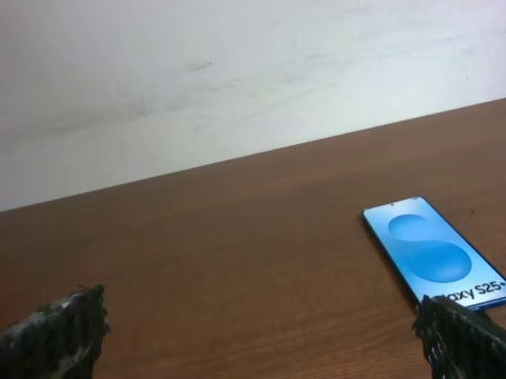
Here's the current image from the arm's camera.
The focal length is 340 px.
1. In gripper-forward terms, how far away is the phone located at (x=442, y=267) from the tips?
around 17.3 centimeters
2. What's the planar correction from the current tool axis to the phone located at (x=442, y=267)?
15.6 centimeters to the right, 12.5 centimeters down
